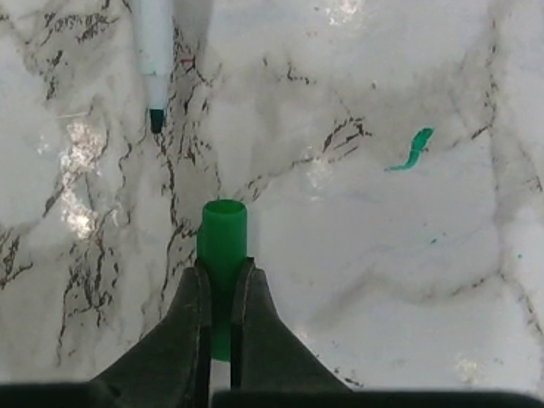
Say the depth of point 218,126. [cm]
15.1
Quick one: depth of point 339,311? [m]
0.164
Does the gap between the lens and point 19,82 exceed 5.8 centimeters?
yes
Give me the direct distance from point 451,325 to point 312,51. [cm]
8.6
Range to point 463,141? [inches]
6.1
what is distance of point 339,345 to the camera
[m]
0.166
